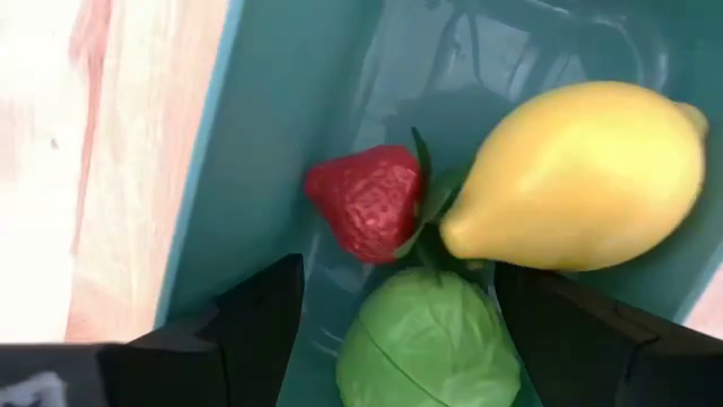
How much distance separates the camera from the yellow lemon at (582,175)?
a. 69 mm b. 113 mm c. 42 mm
a
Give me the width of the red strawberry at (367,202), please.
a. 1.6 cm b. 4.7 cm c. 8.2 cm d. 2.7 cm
d
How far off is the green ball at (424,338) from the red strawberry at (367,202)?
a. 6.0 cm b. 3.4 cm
b
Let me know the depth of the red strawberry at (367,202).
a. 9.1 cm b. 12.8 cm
a
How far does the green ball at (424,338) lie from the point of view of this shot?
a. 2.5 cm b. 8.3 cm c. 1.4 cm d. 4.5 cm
b
